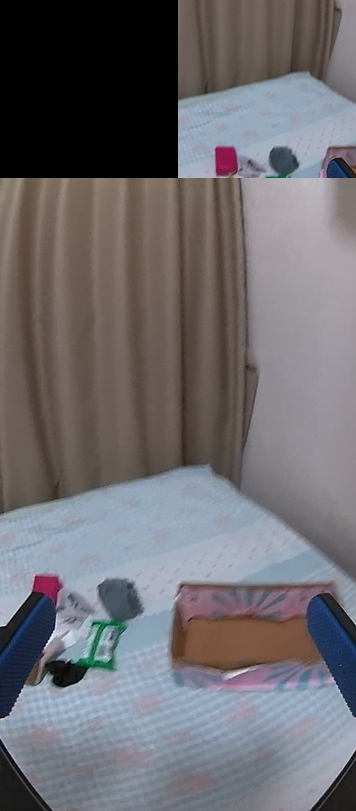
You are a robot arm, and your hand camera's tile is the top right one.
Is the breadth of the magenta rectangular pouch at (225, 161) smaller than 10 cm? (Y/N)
Y
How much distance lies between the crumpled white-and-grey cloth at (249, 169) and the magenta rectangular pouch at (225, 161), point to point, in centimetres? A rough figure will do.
About 9 cm
